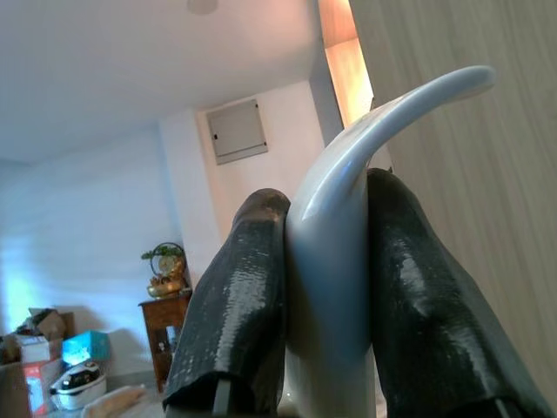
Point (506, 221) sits 696 millimeters from the camera.
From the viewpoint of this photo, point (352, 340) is 74 millimeters away.
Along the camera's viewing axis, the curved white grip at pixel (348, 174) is 70 millimeters out.
